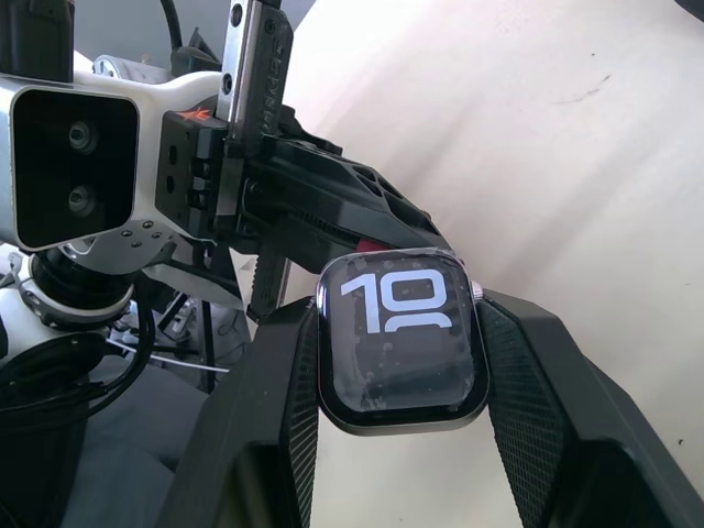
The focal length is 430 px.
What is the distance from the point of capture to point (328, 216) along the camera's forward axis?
0.391 feet

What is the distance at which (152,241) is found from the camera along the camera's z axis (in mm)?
249

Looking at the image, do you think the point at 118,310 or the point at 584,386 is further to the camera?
the point at 118,310

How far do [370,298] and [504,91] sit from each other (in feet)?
0.641

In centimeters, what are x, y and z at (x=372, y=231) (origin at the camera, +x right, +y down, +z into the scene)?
(0.5, -0.8, 11.1)

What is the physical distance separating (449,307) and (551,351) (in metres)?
0.025

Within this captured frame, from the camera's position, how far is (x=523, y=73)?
232mm

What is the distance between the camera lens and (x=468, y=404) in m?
0.084

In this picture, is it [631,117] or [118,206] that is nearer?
[118,206]

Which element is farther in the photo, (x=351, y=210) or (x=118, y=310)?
(x=118, y=310)

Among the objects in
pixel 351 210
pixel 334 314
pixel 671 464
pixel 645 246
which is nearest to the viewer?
pixel 671 464

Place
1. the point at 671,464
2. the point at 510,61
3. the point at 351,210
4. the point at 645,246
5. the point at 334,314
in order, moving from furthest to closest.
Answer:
the point at 510,61 → the point at 645,246 → the point at 351,210 → the point at 334,314 → the point at 671,464

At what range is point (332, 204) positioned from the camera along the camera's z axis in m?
0.118

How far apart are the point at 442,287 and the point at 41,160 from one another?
10.2cm

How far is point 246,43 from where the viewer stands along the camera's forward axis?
0.123 metres

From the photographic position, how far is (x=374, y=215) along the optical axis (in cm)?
10.9

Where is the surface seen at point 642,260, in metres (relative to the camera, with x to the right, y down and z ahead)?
(0.100, -0.001, 0.147)

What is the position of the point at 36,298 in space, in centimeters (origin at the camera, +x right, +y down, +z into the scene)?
(-18.5, 2.1, 25.1)

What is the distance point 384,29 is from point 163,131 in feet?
1.038

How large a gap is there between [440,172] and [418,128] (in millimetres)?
50

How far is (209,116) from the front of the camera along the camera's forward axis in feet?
0.454

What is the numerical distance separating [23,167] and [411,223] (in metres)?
0.096

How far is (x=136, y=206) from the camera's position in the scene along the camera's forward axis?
0.462 feet
